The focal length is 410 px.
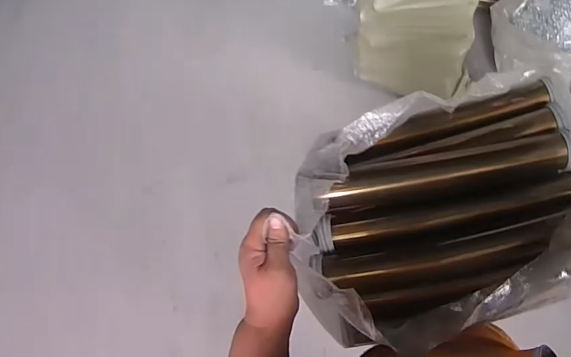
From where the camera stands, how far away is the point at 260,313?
0.388 meters

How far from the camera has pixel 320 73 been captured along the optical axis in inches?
68.17

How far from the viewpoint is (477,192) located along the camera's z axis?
48.6 cm

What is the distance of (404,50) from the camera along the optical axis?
4.263 feet

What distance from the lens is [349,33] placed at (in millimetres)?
1819

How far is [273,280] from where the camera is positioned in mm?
389

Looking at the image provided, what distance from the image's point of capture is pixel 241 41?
2015mm
